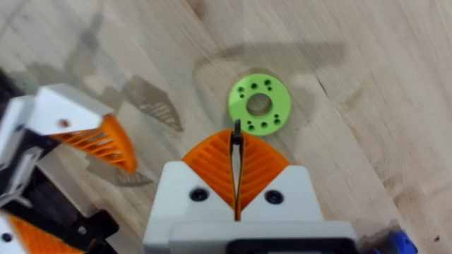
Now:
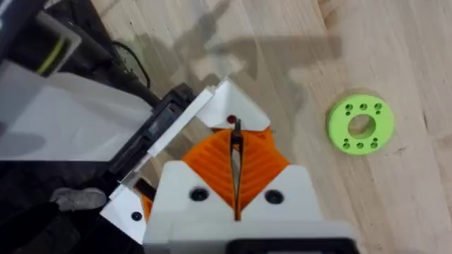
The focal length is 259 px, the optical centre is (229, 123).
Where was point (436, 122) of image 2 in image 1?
[334, 86]
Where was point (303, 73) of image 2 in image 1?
[192, 66]
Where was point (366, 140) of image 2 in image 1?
[268, 119]
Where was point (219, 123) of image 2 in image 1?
[49, 129]
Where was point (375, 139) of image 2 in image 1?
[276, 115]
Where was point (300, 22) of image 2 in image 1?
[174, 19]
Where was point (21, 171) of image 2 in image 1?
hidden
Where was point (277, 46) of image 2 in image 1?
[159, 46]
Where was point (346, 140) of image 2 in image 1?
[249, 122]
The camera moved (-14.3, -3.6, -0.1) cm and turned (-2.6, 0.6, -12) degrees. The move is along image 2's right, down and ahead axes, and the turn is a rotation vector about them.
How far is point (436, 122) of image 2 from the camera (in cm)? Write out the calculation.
Same point in image 1: (334, 86)
Lens distortion: small
Without the rotation = (334, 86) rotated by (2.6, -0.6, 12) degrees = (338, 97)
Disparity in x = 338 - 436 = -98 px
Pixels from centre = 338 - 229 = 109 px
Depth = (focal length × move right - pixels from centre × move ahead) / disparity = (259 × (-14.3) - 109 × (-0.1)) / (-98) = (-3703.7 - (-10.9)) / (-98) = -3692.8 / (-98) = 37.7 cm
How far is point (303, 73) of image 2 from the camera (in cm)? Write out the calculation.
Same point in image 1: (192, 66)
Lens distortion: small
Without the rotation = (192, 66) rotated by (2.6, -0.6, 12) degrees = (203, 47)
Disparity in x = 203 - 303 = -100 px
Pixels from centre = 203 - 229 = -26 px
Depth = (focal length × move right - pixels from centre × move ahead) / disparity = (259 × (-14.3) - (-26) × (-0.1)) / (-100) = (-3703.7 - 2.6) / (-100) = -3706.3 / (-100) = 37.1 cm
